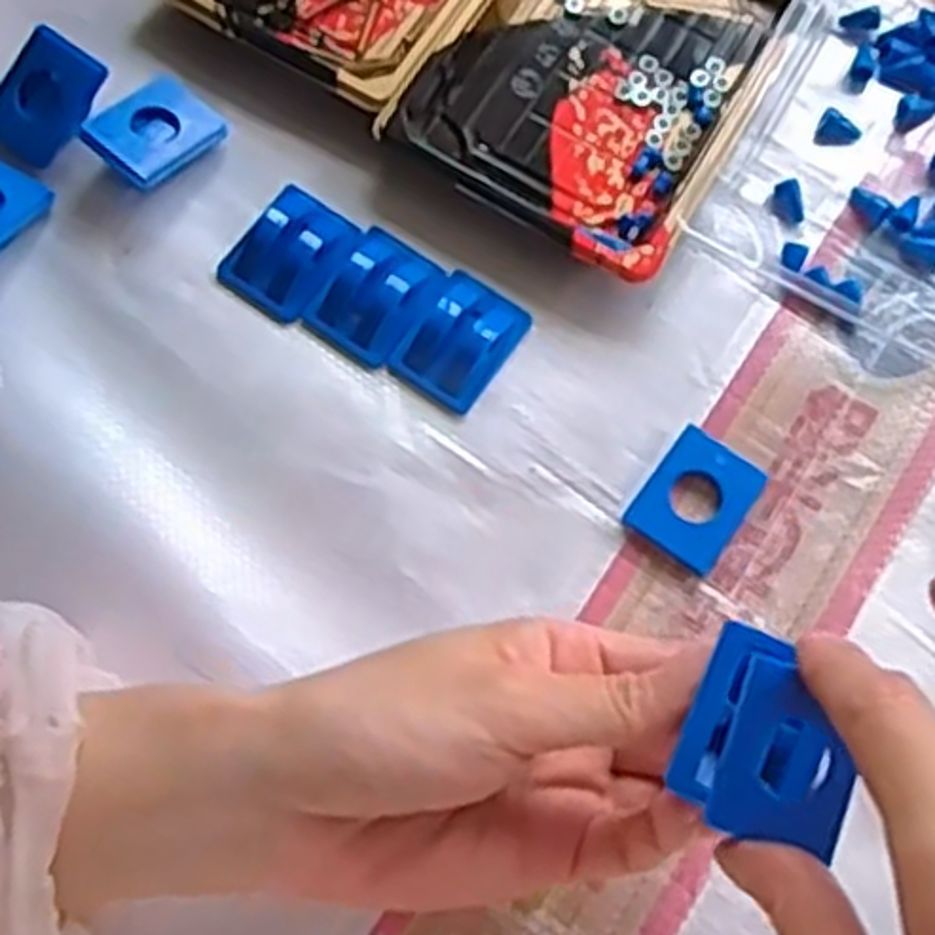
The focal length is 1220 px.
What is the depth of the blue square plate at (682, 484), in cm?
40.3
